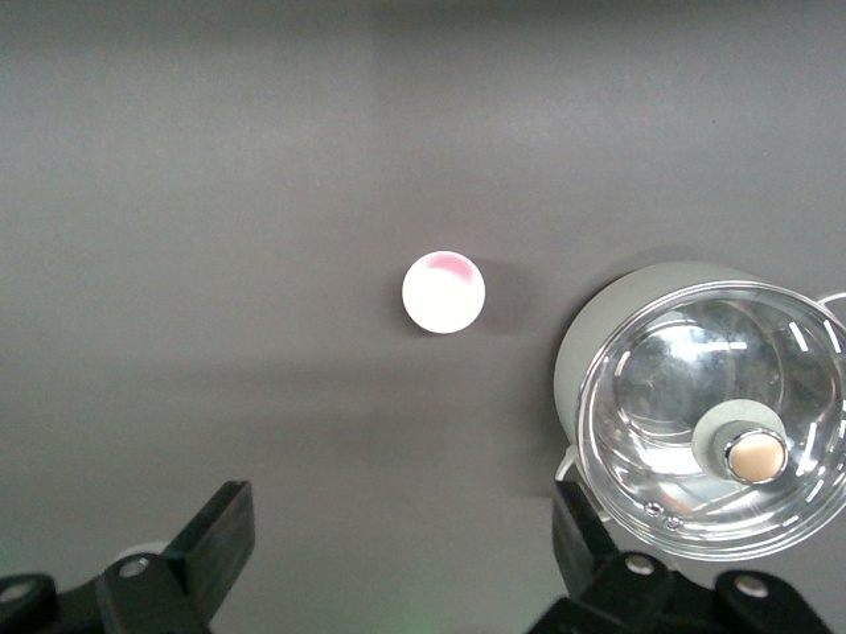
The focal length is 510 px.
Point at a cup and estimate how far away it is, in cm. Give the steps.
Location: (442, 292)
Opposite edges: (402, 292), (485, 292)
Span in pixels = 485 - 402 = 83 px
Actual span ≈ 8.0 cm
Depth = focal length * actual span / span in pixels = 510 * 8.0 / 83 = 49.2 cm
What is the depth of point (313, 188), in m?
0.546
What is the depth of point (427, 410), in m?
0.588
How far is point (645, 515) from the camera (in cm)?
44.1
